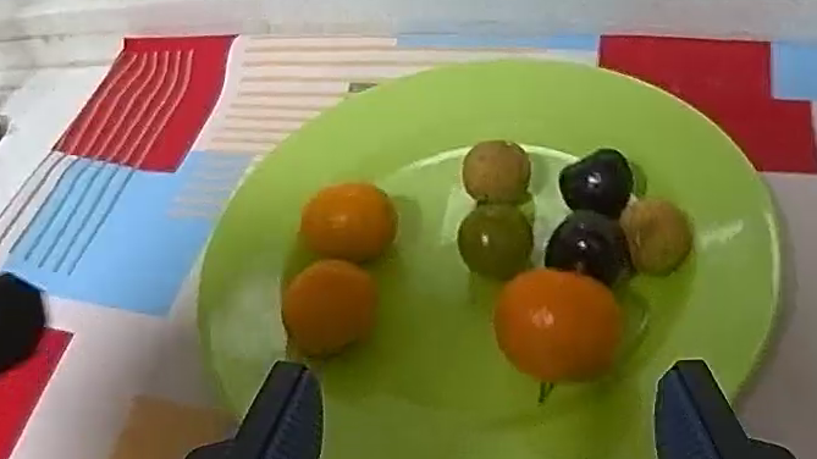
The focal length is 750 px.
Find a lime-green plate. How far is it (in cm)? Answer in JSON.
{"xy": [432, 422], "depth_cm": 23.9}
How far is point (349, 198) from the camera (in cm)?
28.5
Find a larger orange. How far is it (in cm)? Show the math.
Pixel: (555, 324)
Edges: (493, 325), (620, 325)
Span in pixels = 620 - 493 = 127 px
Physical span: about 4.0 cm
Depth = focal length * physical span / span in pixels = 750 * 4.0 / 127 = 23.6 cm
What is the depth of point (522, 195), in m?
0.304
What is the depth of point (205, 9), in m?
0.415
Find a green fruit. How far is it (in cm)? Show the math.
Pixel: (493, 241)
Edges: (457, 242), (531, 242)
Span in pixels = 531 - 457 = 74 px
Physical span: about 2.7 cm
Depth = focal length * physical span / span in pixels = 750 * 2.7 / 74 = 27.4 cm
